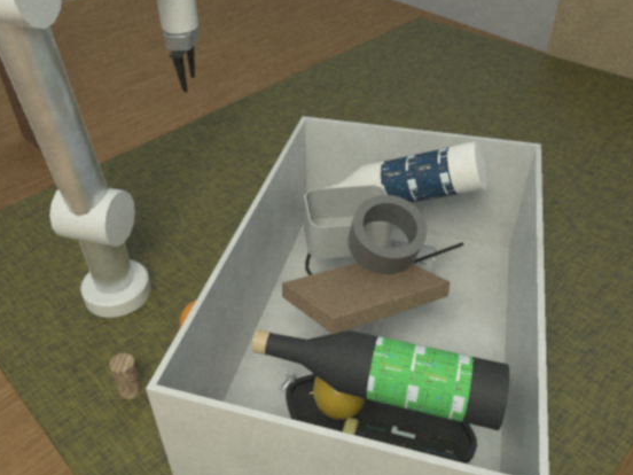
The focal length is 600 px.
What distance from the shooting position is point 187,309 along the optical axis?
3.018 ft

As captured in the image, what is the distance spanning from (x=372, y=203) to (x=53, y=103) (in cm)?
44.7

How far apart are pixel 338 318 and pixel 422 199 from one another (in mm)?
318

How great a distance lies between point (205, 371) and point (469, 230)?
58.0 cm

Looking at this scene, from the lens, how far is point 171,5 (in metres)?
1.039

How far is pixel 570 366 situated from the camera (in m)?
0.922

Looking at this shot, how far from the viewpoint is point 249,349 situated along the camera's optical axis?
0.941 metres

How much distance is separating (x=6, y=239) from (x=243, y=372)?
0.596 metres

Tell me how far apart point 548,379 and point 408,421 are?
22.7 centimetres

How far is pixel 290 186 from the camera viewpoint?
1037mm

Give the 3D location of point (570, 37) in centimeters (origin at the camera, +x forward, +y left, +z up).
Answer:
(169.9, -70.4, 55.6)

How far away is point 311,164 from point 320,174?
27mm

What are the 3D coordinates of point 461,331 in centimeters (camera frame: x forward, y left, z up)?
(97.0, -23.0, -14.9)

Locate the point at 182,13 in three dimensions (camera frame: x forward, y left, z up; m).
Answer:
(1.053, 0.239, 0.402)

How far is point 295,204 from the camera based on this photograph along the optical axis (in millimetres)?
1090

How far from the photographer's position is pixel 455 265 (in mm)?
1086

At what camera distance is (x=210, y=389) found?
80.4 cm

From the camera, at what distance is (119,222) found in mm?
910
